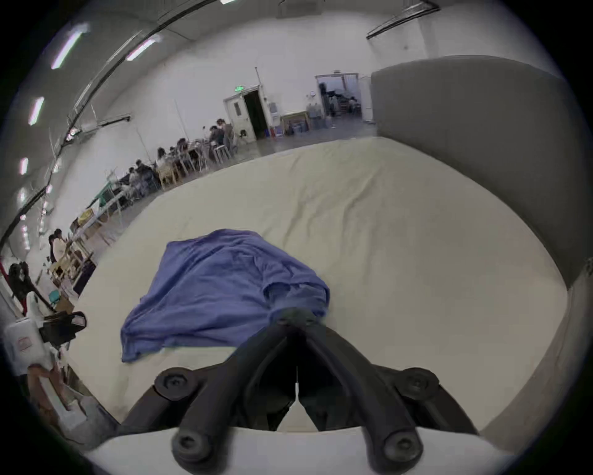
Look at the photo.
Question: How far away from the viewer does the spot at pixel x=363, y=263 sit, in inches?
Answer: ~12.0 in

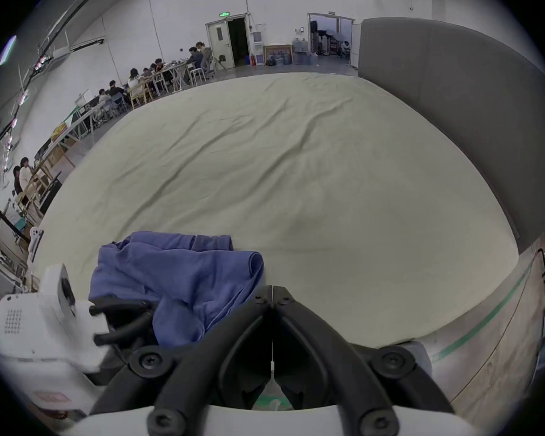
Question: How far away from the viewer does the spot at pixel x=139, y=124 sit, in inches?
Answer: ~27.3 in

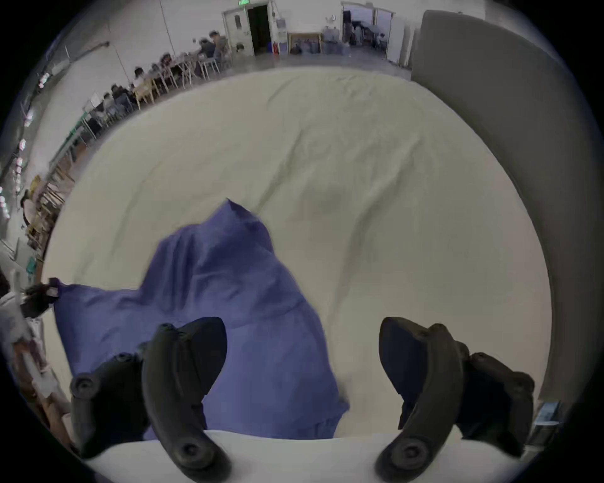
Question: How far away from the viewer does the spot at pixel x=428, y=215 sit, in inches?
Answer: ~8.5 in

